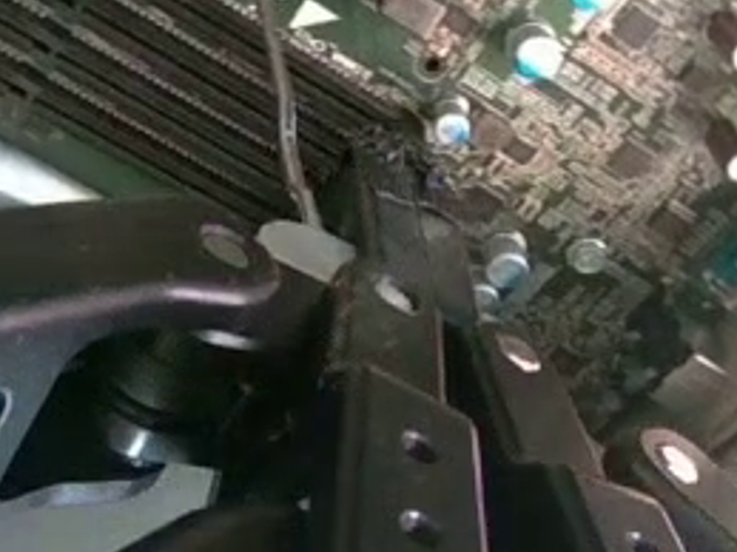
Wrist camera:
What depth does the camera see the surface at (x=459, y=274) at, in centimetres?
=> 13.8 centimetres
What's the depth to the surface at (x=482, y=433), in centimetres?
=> 11.1 centimetres
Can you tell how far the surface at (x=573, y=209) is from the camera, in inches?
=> 8.8 inches
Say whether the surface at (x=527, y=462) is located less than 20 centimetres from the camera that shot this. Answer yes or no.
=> yes
